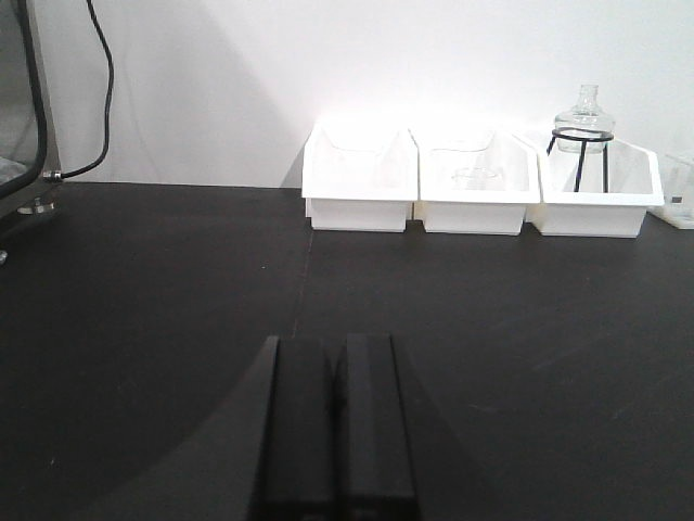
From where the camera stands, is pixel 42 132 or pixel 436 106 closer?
pixel 42 132

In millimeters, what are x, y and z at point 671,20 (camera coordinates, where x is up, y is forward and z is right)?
(327, 815, 507)

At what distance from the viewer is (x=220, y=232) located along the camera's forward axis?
727 millimetres

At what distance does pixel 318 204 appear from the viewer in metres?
0.728

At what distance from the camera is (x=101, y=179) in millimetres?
939

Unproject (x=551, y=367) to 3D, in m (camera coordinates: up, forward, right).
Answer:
(-0.109, 0.455, 0.182)

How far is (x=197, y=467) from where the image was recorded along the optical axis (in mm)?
74

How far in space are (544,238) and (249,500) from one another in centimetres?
72.5

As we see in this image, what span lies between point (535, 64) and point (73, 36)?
0.720 metres

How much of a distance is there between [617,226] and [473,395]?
0.433m

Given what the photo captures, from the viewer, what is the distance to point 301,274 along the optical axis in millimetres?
614

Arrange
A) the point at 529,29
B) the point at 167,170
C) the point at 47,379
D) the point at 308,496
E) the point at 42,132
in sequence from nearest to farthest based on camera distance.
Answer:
the point at 308,496 < the point at 47,379 < the point at 42,132 < the point at 529,29 < the point at 167,170

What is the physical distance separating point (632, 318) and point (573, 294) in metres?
0.061

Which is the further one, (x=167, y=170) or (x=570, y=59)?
(x=167, y=170)

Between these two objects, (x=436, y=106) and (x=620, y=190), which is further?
(x=436, y=106)

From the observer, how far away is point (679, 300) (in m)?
0.571

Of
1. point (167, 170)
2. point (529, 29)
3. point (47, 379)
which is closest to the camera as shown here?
point (47, 379)

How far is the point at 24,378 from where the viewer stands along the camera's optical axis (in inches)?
16.78

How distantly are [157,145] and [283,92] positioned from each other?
0.234m

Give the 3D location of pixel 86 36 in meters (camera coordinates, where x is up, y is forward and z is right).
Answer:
(0.313, 0.845, -0.385)

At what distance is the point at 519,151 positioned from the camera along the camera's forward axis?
2.473ft

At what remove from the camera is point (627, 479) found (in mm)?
343

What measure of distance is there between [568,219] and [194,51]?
2.003 ft
